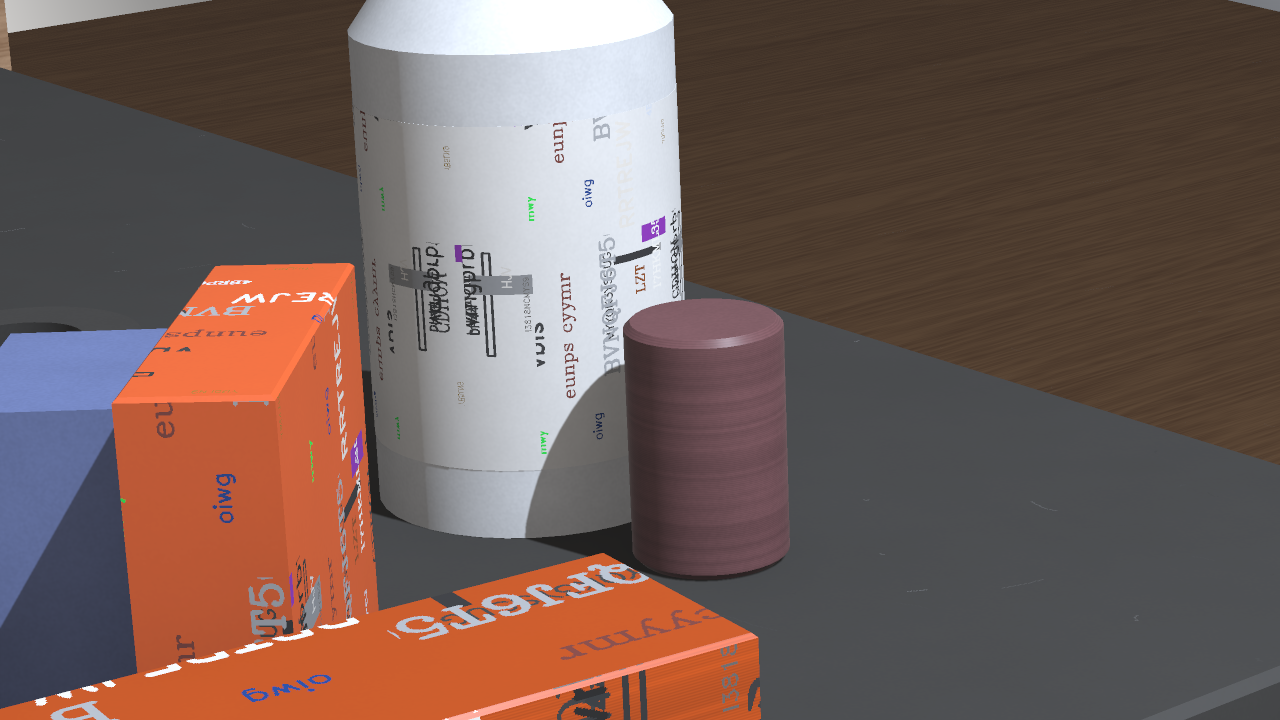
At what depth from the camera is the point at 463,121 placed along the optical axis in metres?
0.613

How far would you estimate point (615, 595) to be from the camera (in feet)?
1.635

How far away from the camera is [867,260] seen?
3.785 metres

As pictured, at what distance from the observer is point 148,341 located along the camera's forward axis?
582 mm

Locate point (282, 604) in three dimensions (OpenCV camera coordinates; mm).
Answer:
(-59, 40, 499)

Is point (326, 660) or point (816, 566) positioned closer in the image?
point (326, 660)

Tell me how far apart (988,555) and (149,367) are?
19.3 cm

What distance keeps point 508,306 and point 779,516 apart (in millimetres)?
70

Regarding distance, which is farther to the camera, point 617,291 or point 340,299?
point 617,291

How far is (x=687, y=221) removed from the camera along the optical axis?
400.6 cm

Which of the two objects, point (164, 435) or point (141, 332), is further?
point (141, 332)

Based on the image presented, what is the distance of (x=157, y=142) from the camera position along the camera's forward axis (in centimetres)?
101.5

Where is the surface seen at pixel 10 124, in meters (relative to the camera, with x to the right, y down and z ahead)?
(-0.218, -0.081, 1.052)

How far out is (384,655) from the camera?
0.478 meters

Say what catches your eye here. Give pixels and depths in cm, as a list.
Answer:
- cylinder (707,438): 60.1 cm

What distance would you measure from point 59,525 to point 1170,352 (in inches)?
114.28

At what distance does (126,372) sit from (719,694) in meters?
0.145

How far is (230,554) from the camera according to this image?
1.629 feet
